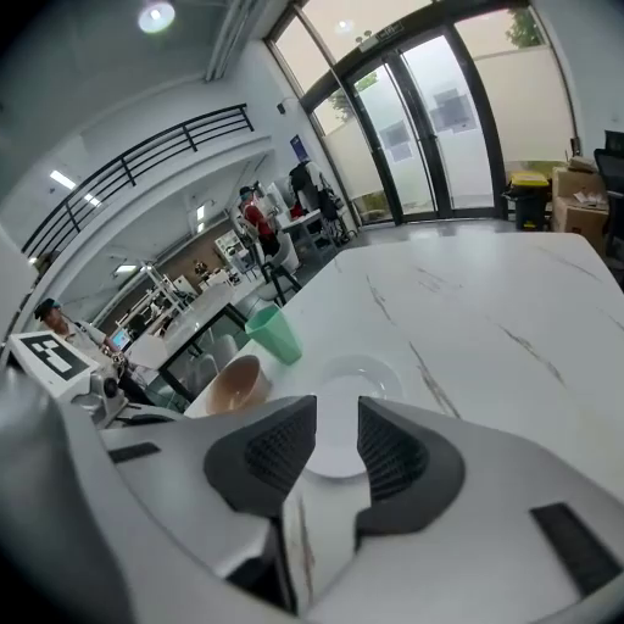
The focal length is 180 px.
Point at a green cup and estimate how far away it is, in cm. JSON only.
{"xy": [273, 334], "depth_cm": 27.1}
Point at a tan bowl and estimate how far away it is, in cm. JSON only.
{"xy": [234, 385], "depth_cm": 29.3}
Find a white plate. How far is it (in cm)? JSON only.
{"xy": [367, 375], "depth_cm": 23.4}
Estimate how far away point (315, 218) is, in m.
2.57
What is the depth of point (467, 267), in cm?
30.5
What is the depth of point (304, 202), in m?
3.06
